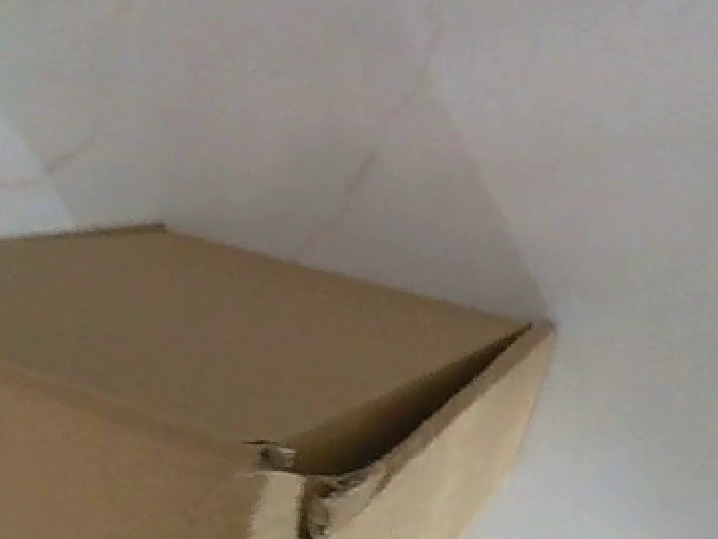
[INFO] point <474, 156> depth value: 24.6 cm
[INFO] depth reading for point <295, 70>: 27.0 cm
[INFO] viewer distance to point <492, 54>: 24.1 cm
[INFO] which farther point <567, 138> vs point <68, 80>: Point <68, 80>
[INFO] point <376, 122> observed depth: 25.9 cm
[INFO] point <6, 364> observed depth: 12.9 cm
